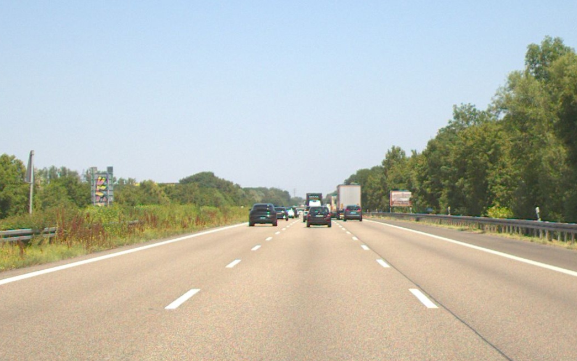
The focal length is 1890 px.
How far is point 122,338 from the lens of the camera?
20528mm

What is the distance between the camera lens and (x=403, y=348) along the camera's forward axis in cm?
1937

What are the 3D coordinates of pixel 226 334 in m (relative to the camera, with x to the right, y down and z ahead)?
(-0.71, 1.73, 21.44)

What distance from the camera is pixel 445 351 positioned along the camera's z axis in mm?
18856

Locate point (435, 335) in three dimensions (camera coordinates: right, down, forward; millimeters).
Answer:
(1652, 1733, 21205)

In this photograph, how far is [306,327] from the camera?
22532 millimetres

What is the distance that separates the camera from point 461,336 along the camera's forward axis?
69.3 ft

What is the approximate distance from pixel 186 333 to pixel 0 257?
66.7ft

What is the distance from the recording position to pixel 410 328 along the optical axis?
22344 mm

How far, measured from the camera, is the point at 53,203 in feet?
196

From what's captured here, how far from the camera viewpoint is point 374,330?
859 inches

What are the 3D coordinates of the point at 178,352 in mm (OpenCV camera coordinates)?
(-1099, 1705, 18852)

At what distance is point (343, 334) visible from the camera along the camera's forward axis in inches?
840
